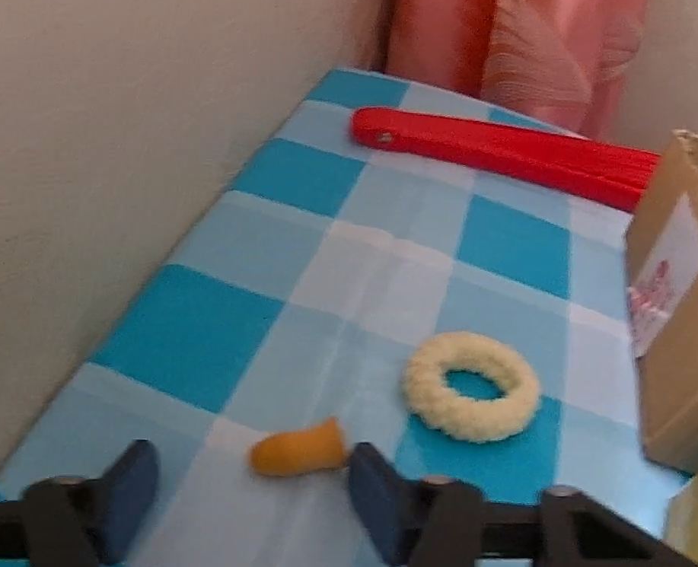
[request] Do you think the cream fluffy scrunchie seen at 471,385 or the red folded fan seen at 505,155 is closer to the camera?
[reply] cream fluffy scrunchie
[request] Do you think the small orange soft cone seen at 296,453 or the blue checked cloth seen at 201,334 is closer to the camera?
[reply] small orange soft cone
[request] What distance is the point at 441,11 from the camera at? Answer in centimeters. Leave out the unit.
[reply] 46.3
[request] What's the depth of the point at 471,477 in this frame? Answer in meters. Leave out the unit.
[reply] 0.170
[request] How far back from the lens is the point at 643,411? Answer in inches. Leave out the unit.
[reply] 7.7
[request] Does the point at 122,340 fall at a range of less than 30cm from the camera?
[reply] yes
